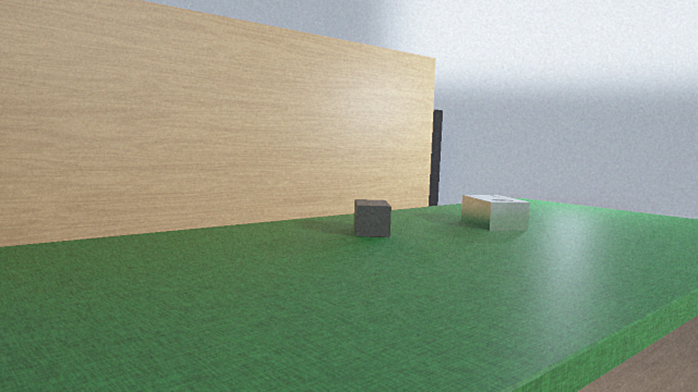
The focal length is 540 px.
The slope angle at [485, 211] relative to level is 90°.
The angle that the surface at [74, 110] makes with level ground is 90°.
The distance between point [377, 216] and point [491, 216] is 20.1 cm.
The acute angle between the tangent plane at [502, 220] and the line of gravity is 0°.
